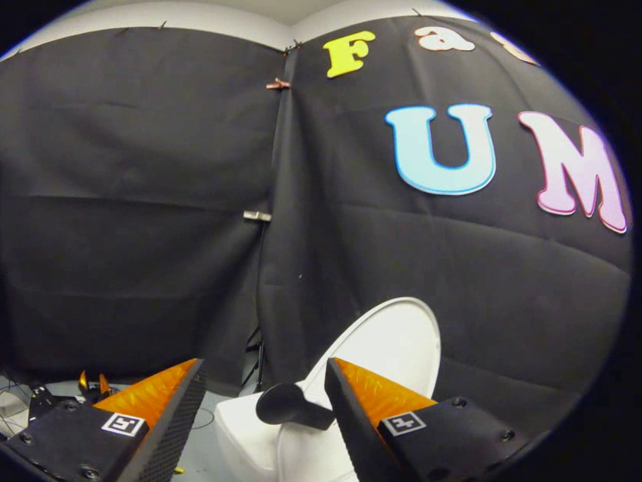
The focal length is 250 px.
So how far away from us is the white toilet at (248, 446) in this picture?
about 0.22 m
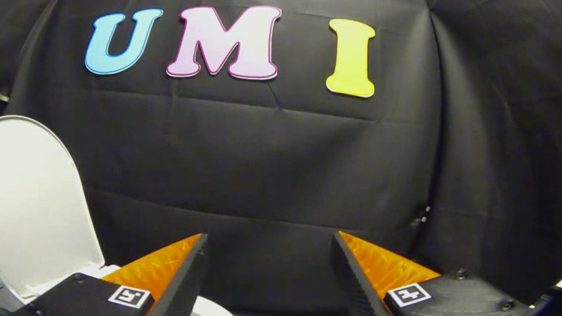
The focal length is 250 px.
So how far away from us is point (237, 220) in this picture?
about 0.68 m
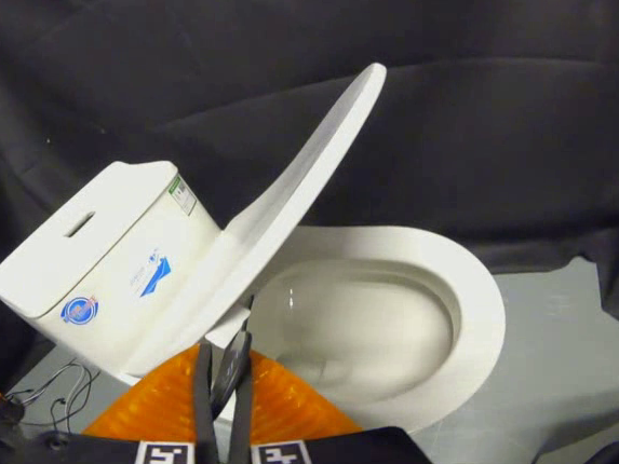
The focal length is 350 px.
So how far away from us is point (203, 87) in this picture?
about 0.65 m
